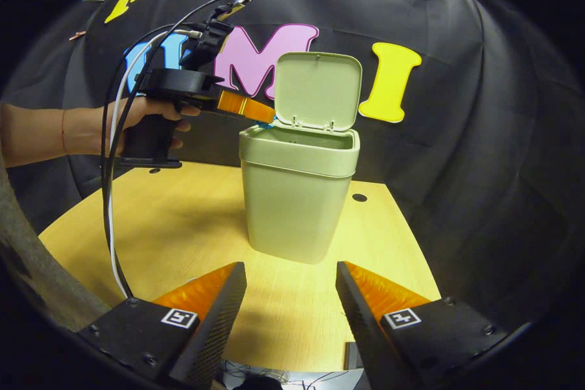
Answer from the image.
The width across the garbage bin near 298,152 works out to 17.9 centimetres.
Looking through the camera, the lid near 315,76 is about 40.2 centimetres away.
